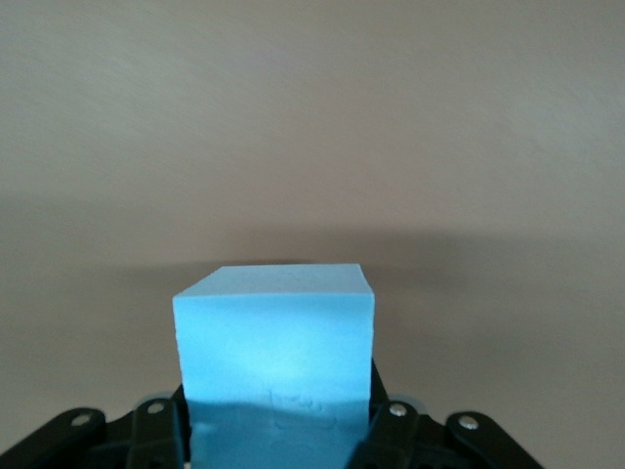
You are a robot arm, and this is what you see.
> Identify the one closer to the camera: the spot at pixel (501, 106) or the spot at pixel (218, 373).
the spot at pixel (218, 373)
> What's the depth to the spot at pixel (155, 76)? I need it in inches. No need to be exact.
7 inches
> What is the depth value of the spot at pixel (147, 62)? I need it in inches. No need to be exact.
7 inches
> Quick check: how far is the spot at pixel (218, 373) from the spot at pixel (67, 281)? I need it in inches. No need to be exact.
5 inches
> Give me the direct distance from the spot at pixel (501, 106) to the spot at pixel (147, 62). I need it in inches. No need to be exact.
7 inches
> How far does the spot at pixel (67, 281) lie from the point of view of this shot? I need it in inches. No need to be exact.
7 inches
